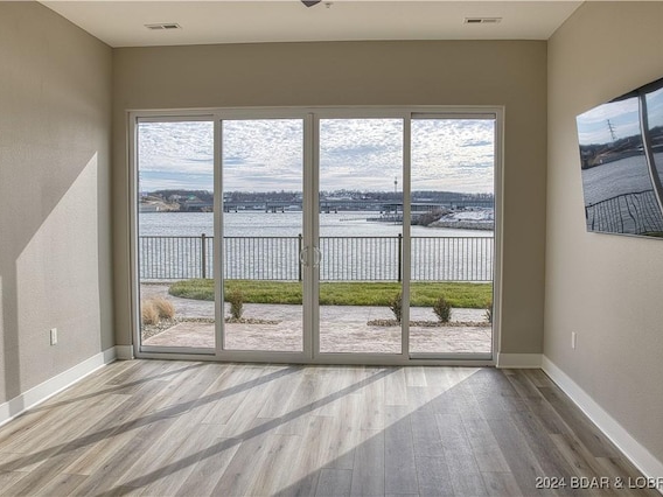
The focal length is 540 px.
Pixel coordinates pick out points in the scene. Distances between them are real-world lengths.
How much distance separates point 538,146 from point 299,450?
3188 mm

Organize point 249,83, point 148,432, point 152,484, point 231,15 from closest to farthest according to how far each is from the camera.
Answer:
point 152,484
point 148,432
point 231,15
point 249,83

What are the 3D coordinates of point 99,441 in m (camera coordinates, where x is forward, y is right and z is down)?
(3.19, -1.36, 1.14)

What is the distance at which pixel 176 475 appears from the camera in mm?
2780

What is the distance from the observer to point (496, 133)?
4.71 meters

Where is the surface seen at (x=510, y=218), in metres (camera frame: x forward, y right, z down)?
(4.65, 1.53, -0.25)

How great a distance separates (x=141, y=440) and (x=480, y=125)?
11.9 ft

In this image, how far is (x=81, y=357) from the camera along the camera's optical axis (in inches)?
172

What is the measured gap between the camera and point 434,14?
3.98 metres

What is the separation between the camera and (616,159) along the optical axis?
9.70 ft

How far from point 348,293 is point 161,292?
1729 millimetres

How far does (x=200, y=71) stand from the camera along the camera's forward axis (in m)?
4.76

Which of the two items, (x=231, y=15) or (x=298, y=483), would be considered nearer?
(x=298, y=483)

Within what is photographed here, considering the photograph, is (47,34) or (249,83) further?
(249,83)

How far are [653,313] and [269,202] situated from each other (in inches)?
122

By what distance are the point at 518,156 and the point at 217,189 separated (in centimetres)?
263

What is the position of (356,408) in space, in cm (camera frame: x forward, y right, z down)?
(373, 17, 110)

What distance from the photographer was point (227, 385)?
423cm

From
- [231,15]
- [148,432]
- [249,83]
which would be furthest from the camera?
[249,83]

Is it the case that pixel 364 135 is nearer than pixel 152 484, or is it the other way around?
pixel 152 484

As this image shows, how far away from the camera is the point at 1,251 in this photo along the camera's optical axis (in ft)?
11.2

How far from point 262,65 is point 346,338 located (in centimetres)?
251

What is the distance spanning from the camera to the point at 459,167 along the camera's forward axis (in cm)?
476
